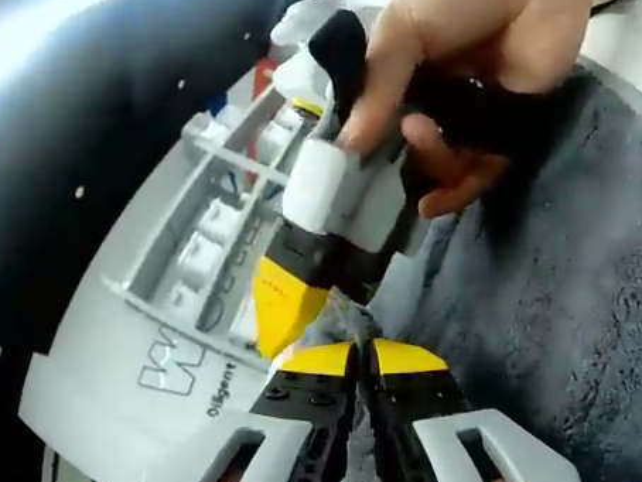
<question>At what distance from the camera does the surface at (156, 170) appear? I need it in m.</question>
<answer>3.03</answer>
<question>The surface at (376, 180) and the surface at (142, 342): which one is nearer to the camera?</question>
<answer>surface at (376, 180)</answer>
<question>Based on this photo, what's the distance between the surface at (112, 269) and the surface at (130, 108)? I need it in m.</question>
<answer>1.54</answer>
